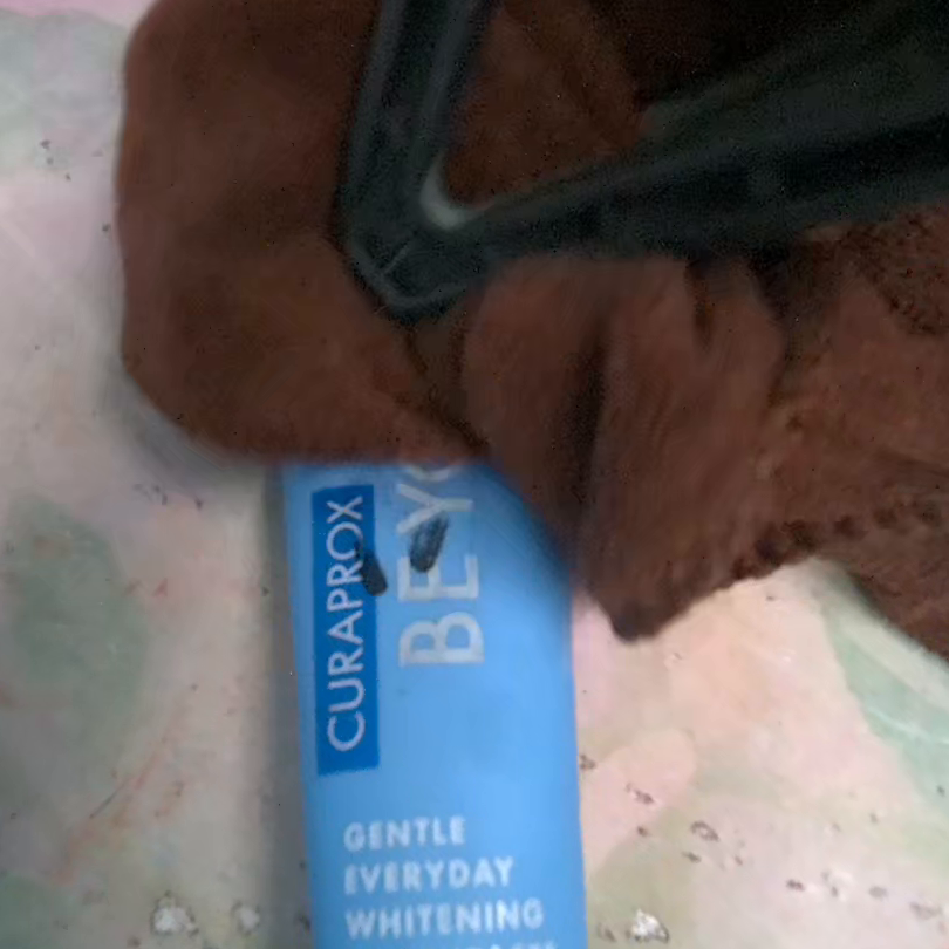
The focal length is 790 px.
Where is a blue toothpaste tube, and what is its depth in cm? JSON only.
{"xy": [439, 783], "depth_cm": 8.0}
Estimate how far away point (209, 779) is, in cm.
10.3
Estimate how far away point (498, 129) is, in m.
0.077
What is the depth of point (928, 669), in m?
0.109
